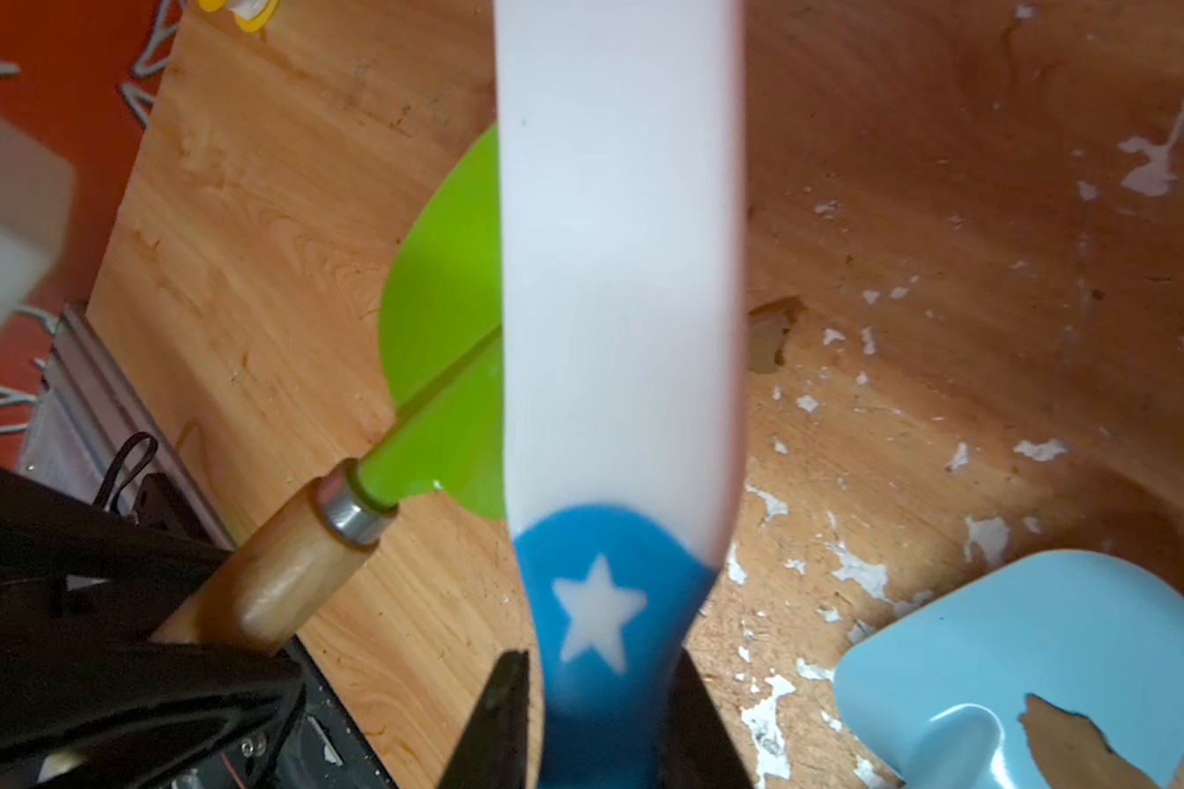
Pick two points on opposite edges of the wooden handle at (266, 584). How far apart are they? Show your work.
True size ≈ 2.1 cm
Opposite edges: (235, 552), (304, 622)
Apparent size = √((304 − 235)² + (622 − 552)²) = 98 px
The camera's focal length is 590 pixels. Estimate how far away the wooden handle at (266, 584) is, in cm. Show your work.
Depth = focal length × true size / apparent size = 590 × 2.1 / 98 = 12.6 cm
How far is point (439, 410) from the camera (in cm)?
12.6
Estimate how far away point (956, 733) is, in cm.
17.5
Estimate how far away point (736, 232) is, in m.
0.065
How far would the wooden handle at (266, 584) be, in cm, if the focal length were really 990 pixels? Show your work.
Depth = focal length × true size / apparent size = 990 × 2.1 / 98 = 21.2 cm
